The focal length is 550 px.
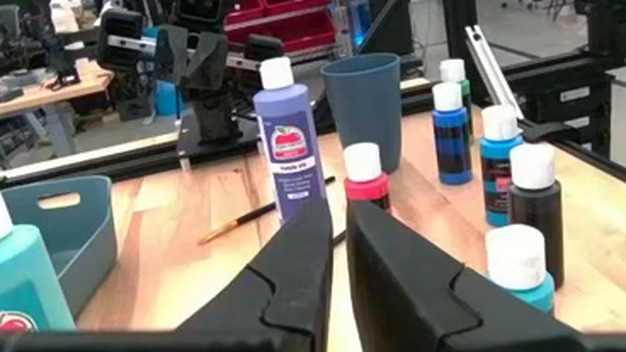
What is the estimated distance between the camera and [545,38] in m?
4.321

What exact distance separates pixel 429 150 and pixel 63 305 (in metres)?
0.447

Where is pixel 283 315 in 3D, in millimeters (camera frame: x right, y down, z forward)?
(-3, 16, 64)

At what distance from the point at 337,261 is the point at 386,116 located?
0.185 metres

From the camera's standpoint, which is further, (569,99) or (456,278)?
(569,99)

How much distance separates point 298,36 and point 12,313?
4.297 meters

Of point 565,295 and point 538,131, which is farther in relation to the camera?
point 538,131

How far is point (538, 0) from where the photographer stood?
5.565 meters

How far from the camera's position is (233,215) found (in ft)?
1.933

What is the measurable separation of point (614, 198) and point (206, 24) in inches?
16.66

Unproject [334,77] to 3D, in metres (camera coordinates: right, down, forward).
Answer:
(0.022, -0.103, 0.570)

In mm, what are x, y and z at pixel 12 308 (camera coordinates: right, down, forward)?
(-161, 71, 292)

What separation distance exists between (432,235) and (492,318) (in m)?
0.428

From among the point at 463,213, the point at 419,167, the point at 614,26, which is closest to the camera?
the point at 463,213

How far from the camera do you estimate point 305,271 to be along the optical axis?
0.246 ft

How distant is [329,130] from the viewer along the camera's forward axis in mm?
773

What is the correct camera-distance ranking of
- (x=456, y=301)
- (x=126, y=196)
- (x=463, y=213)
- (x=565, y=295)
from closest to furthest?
(x=456, y=301), (x=565, y=295), (x=463, y=213), (x=126, y=196)

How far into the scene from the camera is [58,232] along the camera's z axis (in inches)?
21.99

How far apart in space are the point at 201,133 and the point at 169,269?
29.3 centimetres

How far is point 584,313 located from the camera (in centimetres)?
36.6

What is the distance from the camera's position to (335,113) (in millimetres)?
600

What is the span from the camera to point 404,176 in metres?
0.602
